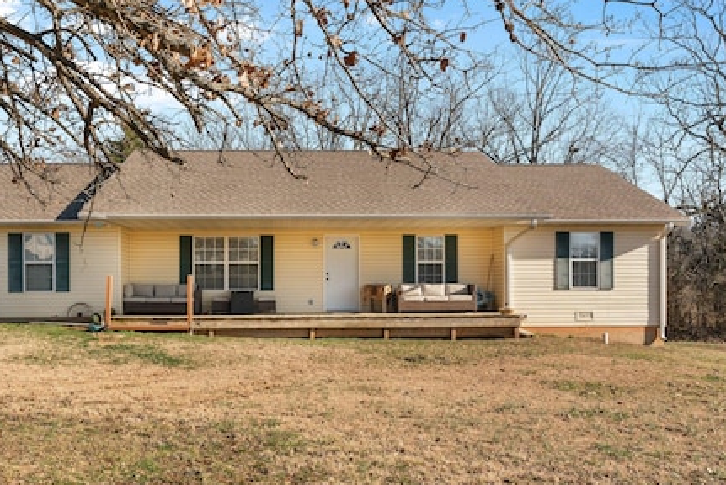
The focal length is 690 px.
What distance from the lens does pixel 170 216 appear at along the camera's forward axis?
1496cm

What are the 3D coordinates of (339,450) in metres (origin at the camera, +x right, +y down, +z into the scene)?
(-0.21, 1.88, 6.15)

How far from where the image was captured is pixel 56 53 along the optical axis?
450 cm

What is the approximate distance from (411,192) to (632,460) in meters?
11.9

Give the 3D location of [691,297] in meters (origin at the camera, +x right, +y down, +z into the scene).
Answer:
(9.95, 1.70, 21.70)

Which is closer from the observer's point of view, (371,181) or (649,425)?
(649,425)

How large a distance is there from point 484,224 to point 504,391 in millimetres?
8064

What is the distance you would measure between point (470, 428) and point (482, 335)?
9637 mm

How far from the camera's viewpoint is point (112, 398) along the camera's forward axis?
8517 millimetres

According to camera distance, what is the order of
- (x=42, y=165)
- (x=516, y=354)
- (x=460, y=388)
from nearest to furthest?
(x=42, y=165) < (x=460, y=388) < (x=516, y=354)

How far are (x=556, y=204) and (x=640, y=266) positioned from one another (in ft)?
8.66

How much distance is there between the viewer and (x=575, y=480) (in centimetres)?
540

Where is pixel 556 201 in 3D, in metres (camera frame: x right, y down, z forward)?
(4.99, -1.05, 18.40)

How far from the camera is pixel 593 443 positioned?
6712 mm

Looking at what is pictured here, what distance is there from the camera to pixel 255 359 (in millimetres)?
12477

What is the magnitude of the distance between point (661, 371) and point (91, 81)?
11075 millimetres

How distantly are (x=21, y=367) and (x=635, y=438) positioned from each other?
8.97 metres

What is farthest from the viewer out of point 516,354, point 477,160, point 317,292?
point 477,160

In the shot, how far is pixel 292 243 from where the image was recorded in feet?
57.7

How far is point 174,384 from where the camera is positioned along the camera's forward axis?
9754 mm

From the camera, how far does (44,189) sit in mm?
18347

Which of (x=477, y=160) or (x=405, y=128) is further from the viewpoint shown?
(x=477, y=160)
